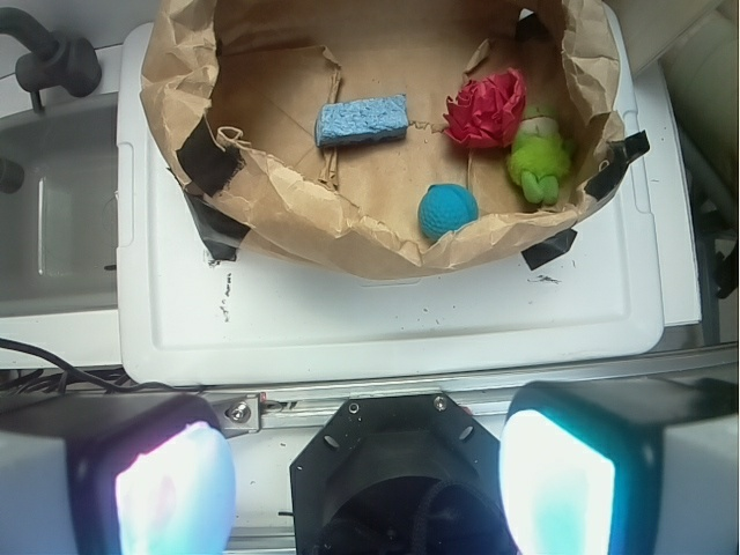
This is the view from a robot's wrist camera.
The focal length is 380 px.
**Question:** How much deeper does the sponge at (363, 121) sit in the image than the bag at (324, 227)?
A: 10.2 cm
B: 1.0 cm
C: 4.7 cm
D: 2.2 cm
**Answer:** A

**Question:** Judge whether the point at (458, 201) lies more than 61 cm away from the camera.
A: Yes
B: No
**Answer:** B

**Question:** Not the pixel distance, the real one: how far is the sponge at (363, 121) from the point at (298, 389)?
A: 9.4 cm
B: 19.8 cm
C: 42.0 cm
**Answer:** B

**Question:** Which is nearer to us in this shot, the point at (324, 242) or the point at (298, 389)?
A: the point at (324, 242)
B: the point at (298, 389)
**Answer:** A

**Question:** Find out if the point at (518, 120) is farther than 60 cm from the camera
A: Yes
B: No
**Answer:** B

